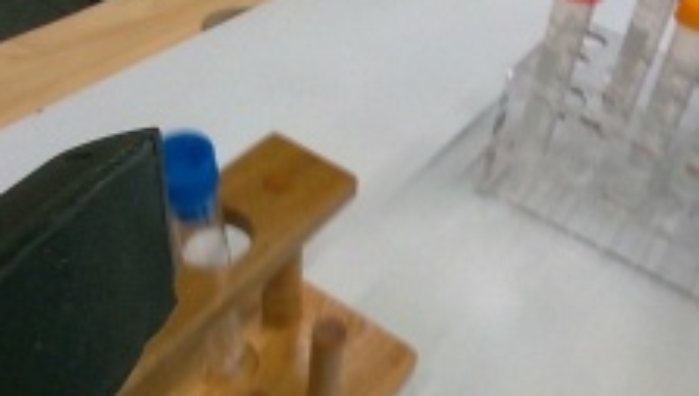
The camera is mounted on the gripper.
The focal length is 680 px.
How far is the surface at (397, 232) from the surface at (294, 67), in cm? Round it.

Around 14cm, point to point.

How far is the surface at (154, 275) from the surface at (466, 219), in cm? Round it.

Around 25cm, point to point.

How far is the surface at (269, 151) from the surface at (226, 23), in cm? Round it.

Around 23cm, point to point.

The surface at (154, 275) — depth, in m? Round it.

The camera is 0.08m from the surface at (154, 275).

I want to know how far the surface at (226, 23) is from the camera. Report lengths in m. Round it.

I'd estimate 0.43m.

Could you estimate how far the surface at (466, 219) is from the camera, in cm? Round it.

I'd estimate 32cm.

